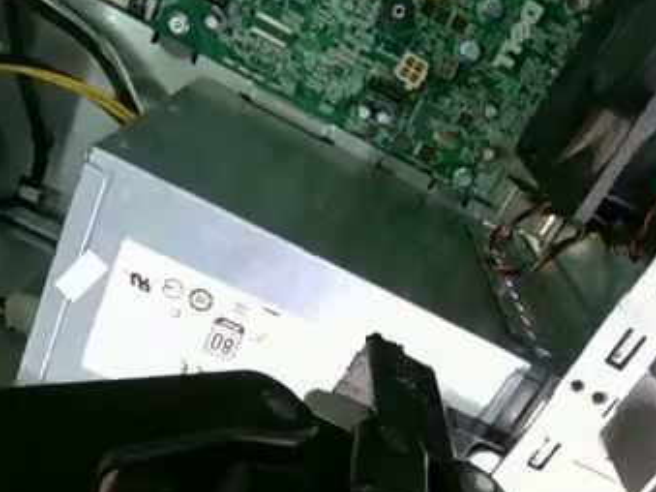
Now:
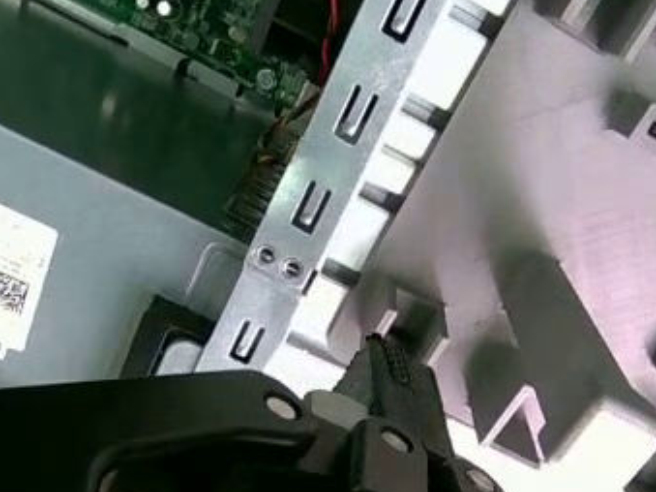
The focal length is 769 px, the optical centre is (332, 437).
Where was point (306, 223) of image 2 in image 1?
[617, 362]
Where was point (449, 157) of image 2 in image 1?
hidden
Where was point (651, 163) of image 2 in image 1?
out of view
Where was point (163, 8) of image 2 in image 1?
[380, 118]
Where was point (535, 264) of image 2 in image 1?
out of view
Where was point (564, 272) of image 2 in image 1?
out of view
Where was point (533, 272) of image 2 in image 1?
out of view
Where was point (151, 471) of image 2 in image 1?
on the gripper
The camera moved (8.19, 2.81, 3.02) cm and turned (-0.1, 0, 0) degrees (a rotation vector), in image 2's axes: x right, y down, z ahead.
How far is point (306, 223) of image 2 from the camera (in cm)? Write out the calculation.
In image 1: (617, 362)
Lens distortion: small
Without the rotation = (617, 362) rotated by (0.1, 0, 0) degrees = (617, 361)
Shift in x = 617 - 306 = 311 px
Pixels from centre = 617 - 332 = 285 px
Depth = (focal length · move right - pixels from centre · move ahead) / shift = (769 · 8.19 - 285 · 3.02) / 311 = (6298.11 - 860.7) / 311 = 5437.41 / 311 = 17.5 cm
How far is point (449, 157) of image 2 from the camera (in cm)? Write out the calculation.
In image 1: hidden, so can't triangulate
Depth ≈ 32.3 cm
